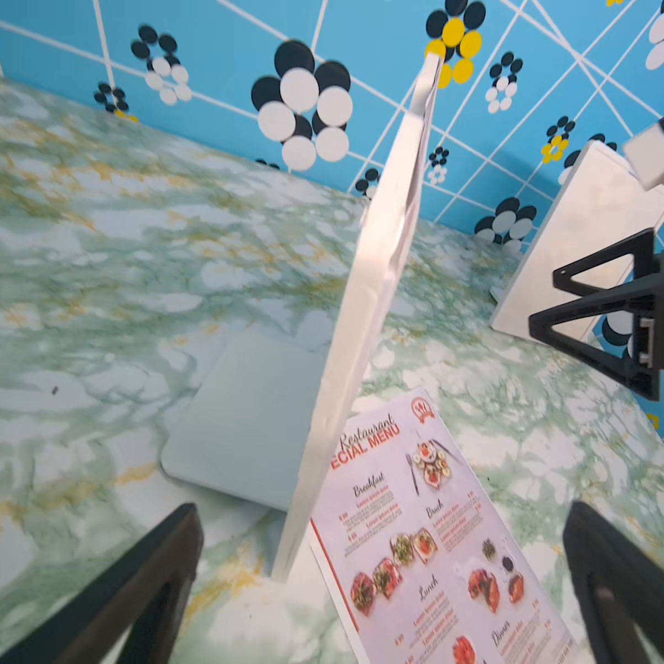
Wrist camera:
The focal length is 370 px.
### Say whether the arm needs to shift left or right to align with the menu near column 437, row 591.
Right.

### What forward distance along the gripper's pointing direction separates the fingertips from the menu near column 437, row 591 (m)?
0.136 m.

